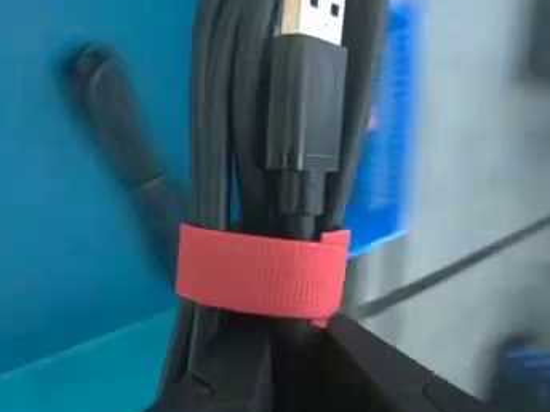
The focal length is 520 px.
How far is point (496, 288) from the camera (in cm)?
248.4
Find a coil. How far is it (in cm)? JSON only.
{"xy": [282, 355], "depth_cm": 9.0}
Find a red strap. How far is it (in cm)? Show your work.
Location: (259, 269)
Endpoints: (178, 261), (344, 278)
Apparent span = √((344 − 178)² + (278 − 261)²) = 167 px
Physical span ≈ 2.9 cm
Depth = focal length × physical span ÷ apparent span = 520 × 2.9 ÷ 167 = 9.0 cm
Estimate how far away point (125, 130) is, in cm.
26.5
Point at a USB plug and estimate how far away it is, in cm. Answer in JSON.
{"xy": [310, 7], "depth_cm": 8.3}
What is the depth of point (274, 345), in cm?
8.9
